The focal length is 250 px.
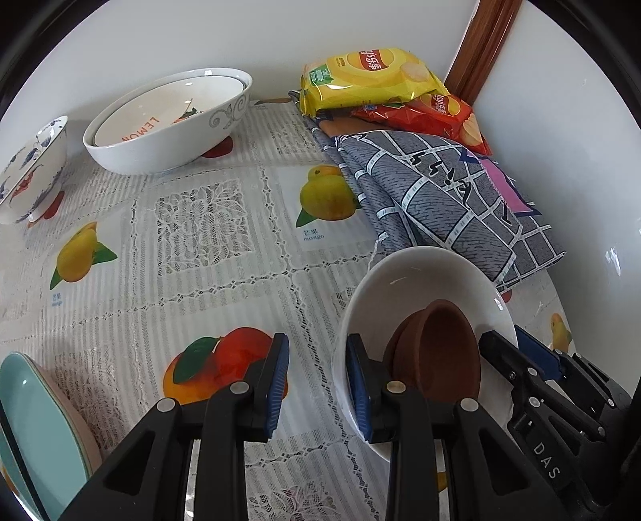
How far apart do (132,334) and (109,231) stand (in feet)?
0.342

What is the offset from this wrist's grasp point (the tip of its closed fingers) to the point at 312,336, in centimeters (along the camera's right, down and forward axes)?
(-0.2, 0.3, 2.9)

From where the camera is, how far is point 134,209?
0.175 m

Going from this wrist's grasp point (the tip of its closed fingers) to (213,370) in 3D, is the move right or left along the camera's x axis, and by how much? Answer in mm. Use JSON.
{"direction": "left", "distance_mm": 65}

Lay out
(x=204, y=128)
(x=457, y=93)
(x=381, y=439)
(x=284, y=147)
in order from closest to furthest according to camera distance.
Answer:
(x=381, y=439), (x=204, y=128), (x=284, y=147), (x=457, y=93)

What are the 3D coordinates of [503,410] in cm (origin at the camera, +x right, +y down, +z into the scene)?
(11.5, 8.0, 10.2)

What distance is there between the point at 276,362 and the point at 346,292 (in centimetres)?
9.4

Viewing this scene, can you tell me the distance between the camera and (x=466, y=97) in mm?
344

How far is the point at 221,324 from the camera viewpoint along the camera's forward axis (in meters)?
0.153

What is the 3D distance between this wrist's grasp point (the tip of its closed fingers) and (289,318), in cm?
3.7

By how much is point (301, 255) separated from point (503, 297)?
0.209 meters

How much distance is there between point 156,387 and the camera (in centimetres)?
12.6

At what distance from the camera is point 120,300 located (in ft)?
0.473

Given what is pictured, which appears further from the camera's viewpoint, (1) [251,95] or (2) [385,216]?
(1) [251,95]

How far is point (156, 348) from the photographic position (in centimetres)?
13.7

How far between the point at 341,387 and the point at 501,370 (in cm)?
10.4

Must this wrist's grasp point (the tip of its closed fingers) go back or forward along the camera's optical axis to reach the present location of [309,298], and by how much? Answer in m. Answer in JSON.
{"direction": "forward", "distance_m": 0.040}

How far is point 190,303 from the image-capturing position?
15.5 centimetres

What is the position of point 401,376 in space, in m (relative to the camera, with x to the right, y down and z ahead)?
(0.039, 0.045, 0.103)

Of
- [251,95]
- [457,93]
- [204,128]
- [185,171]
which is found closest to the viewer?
[204,128]

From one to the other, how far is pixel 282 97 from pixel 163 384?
1.327 ft

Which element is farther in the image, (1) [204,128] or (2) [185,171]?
(2) [185,171]

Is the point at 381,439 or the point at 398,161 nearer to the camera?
the point at 381,439

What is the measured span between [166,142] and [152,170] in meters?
0.044

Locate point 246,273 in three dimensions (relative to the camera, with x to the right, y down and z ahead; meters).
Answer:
(-0.050, -0.004, 0.172)

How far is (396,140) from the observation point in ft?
0.685

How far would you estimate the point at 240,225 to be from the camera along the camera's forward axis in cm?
18.8
